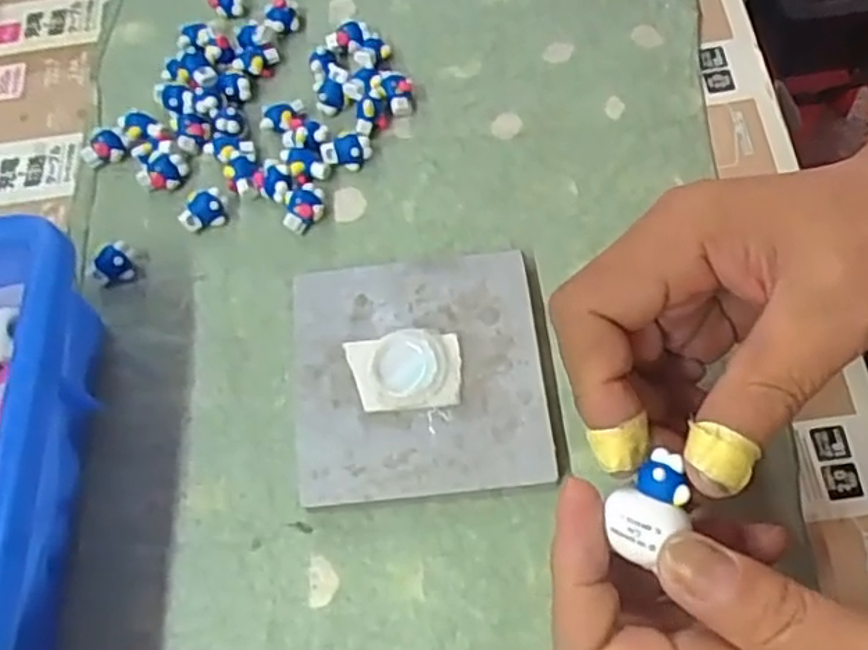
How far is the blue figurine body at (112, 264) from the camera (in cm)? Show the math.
Endpoints: (90, 265), (138, 265)
Physical span: about 2.1 cm
Apparent span = 138 - 90 = 48 px
Focal length: about 810 px
Depth = focal length * physical span / apparent span = 810 * 2.1 / 48 = 35.4 cm
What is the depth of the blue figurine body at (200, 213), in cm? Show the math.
Endpoints: (178, 216), (229, 216)
Physical span: about 2.3 cm
Apparent span = 229 - 178 = 51 px
Depth = focal length * physical span / apparent span = 810 * 2.3 / 51 = 36.5 cm
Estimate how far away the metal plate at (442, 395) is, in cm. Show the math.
Endpoints: (293, 393), (542, 366)
Physical span: about 9.9 cm
Apparent span = sqrt((542 - 293)^2 + (393 - 366)^2) = 250 px
Depth = focal length * physical span / apparent span = 810 * 9.9 / 250 = 32.1 cm
